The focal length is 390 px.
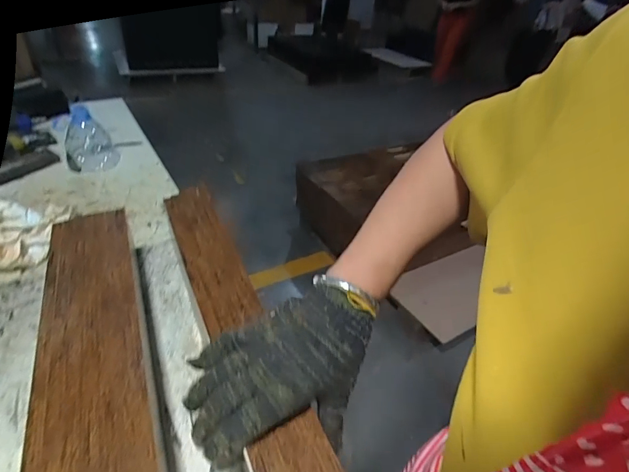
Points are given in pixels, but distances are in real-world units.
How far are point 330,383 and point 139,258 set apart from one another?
409 mm

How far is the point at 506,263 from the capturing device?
0.716ft

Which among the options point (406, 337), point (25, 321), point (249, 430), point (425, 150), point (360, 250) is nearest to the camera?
point (249, 430)

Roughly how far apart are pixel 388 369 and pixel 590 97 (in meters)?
1.36

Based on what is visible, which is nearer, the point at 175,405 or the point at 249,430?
the point at 249,430

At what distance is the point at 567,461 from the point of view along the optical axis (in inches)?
5.56

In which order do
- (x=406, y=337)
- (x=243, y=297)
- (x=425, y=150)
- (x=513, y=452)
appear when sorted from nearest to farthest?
1. (x=513, y=452)
2. (x=425, y=150)
3. (x=243, y=297)
4. (x=406, y=337)

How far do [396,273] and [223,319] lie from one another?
18.0 centimetres

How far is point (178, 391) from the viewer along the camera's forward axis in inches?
16.51

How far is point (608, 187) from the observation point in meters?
0.18

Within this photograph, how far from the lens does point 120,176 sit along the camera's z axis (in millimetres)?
813

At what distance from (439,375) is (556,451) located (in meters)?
1.44

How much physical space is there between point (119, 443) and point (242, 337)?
0.12 m

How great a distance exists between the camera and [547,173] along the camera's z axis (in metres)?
0.21

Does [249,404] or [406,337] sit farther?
[406,337]

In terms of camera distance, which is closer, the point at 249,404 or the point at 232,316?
the point at 249,404

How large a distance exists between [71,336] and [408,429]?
1.27 meters

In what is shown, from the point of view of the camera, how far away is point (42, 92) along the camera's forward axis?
43.29 inches

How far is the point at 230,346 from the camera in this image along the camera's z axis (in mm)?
338

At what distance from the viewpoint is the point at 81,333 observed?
1.202 ft

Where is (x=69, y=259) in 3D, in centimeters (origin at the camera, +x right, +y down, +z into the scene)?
(-28.8, 2.7, 45.4)

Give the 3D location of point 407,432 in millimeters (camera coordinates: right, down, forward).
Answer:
(324, 682, 1342)

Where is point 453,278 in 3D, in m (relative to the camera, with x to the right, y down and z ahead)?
(0.578, 0.179, 1.605)
